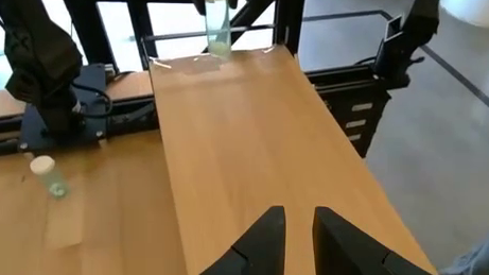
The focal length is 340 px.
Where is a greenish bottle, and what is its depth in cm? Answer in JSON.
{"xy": [48, 174], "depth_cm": 44.9}
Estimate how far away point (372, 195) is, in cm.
33.6
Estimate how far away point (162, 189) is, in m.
0.506
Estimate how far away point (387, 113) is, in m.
1.995
